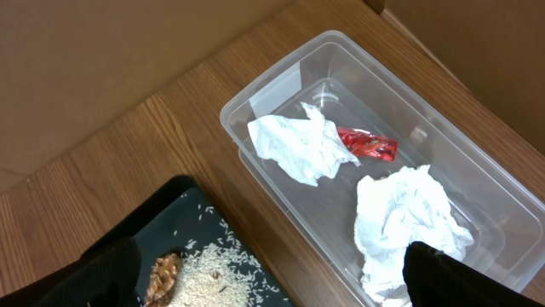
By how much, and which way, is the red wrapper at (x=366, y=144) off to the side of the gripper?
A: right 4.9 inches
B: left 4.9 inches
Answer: A
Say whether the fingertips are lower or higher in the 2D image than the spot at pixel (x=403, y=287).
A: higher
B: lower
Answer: A
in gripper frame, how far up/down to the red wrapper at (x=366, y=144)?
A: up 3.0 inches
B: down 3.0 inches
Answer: B
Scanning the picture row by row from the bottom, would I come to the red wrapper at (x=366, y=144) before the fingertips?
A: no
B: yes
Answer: A
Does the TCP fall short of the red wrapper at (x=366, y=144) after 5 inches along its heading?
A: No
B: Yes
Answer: B
